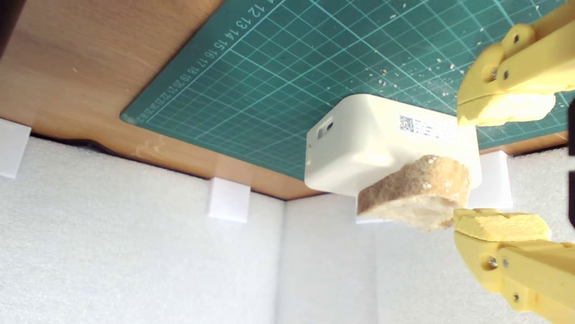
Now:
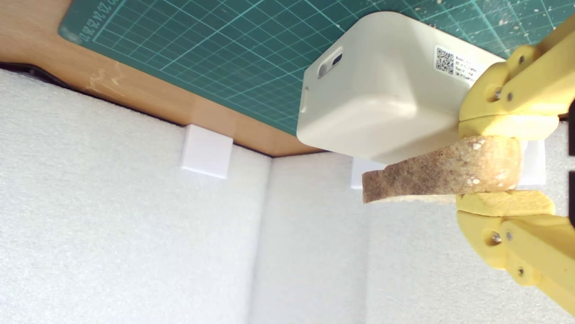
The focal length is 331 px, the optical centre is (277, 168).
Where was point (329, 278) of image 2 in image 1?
[344, 306]
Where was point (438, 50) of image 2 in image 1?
[401, 117]
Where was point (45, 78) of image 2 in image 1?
[99, 150]
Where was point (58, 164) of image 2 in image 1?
[109, 218]
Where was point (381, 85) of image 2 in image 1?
[361, 144]
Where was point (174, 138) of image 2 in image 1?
[201, 190]
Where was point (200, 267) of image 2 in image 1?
[227, 304]
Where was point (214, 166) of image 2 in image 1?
[235, 212]
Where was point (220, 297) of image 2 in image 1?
out of view
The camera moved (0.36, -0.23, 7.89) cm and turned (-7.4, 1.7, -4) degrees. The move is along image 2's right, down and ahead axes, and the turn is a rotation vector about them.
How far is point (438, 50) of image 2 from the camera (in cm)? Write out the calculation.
Match in image 1: (401, 117)
Lens distortion: small
Corrected for the turn = (401, 117) rotated by (7.4, -1.7, 4) degrees = (398, 82)
Parallax in x = 398 - 438 = -40 px
Pixels from centre = 398 - 277 = 121 px
Depth = (focal length * move right - pixels from centre * move ahead) / parallax = (331 * 0.36 - 121 * 7.89) / (-40) = (119.16 - 954.69) / (-40) = -835.53 / (-40) = 20.9 cm
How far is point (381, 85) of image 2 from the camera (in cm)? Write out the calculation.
Match in image 1: (361, 144)
Lens distortion: small
Corrected for the turn = (361, 144) rotated by (7.4, -1.7, 4) degrees = (355, 106)
Parallax in x = 355 - 381 = -26 px
Pixels from centre = 355 - 277 = 78 px
Depth = (focal length * move right - pixels from centre * move ahead) / parallax = (331 * 0.36 - 78 * 7.89) / (-26) = (119.16 - 615.42) / (-26) = -496.26 / (-26) = 19.1 cm
